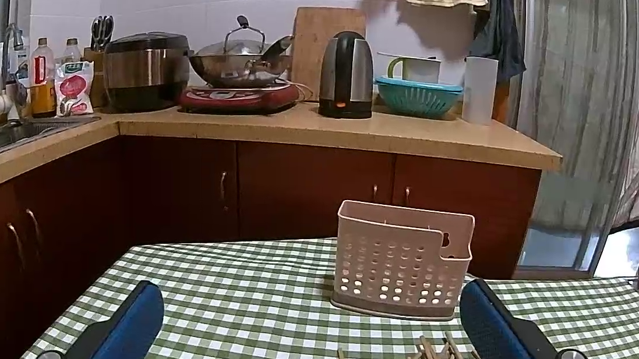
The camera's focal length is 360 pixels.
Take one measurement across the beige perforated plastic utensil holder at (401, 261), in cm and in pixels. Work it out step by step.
True size ≈ 15.6 cm
Opposite edges: (396, 316), (408, 207)
Apparent size = sqrt((408 - 396)^2 + (316 - 207)^2) = 110 px
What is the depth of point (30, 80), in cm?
89.0
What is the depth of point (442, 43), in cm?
118.4
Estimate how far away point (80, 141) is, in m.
0.707
